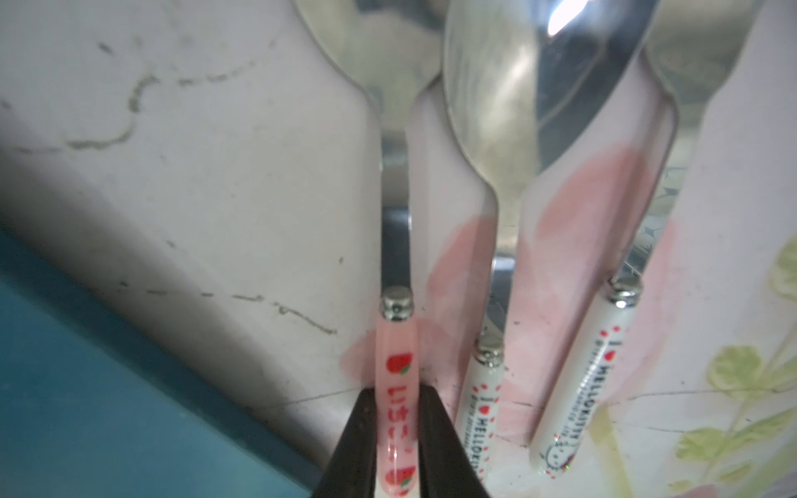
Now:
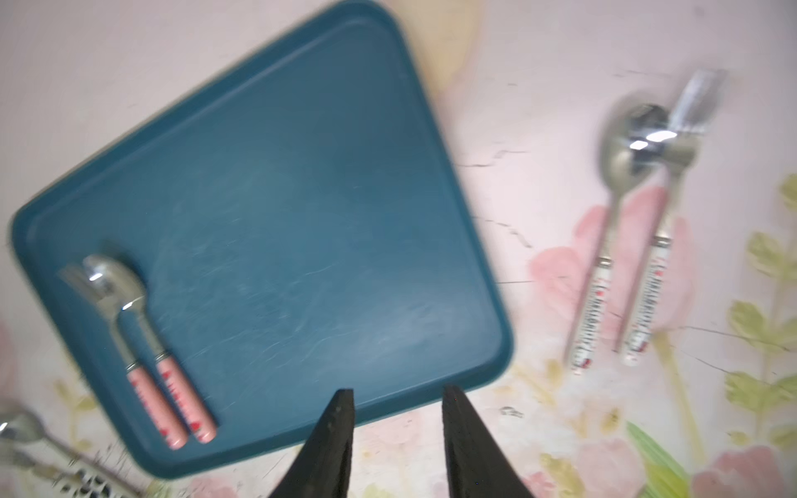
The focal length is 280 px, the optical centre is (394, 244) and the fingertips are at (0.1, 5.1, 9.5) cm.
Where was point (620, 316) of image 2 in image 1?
[535, 405]
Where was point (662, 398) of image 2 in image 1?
[593, 474]
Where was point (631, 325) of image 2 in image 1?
[553, 434]
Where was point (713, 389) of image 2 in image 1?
[661, 452]
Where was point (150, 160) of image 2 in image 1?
out of view
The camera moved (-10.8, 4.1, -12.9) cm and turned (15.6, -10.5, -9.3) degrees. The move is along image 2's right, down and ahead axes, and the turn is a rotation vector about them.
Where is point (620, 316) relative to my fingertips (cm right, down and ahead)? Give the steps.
Same point in image 1: (535, 405)
Lens distortion: small
Without the rotation = (535, 405) rotated by (-15.6, 10.5, 9.3) degrees = (610, 602)
Parallax in y = 602 - 316 = 286 px
Pixels from centre = 602 - 244 = 358 px
Depth = (focal length * move down - pixels from centre * move ahead) / parallax = (280 * 4.1 - 358 * (-12.9)) / 286 = (1148 - (-4618.2)) / 286 = 5766.2 / 286 = 20.2 cm
Right of the camera ~ 16.4 cm
Down from the camera ~ 4.8 cm
Offset = (right, down, depth) - fingertips = (16.4, 4.8, 20.2) - (0.1, 5.1, 9.5) = (16.3, -0.3, 10.7) cm
Between the fingers? no
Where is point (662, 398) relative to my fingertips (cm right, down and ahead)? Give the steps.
Same point in image 1: (593, 474)
Lens distortion: small
Without the rotation = (593, 474) rotated by (-15.6, 10.5, 9.3) degrees = (720, 786)
Parallax in y = 786 - 398 = 388 px
Pixels from centre = 786 - 244 = 542 px
Depth = (focal length * move down - pixels from centre * move ahead) / parallax = (280 * 4.1 - 542 * (-12.9)) / 388 = (1148 - (-6991.8)) / 388 = 8139.8 / 388 = 21.0 cm
Right of the camera ~ 20.2 cm
Down from the camera ~ 10.8 cm
Offset = (right, down, depth) - fingertips = (20.2, 10.8, 21.0) - (0.1, 5.1, 9.5) = (20.1, 5.7, 11.5) cm
Between the fingers? no
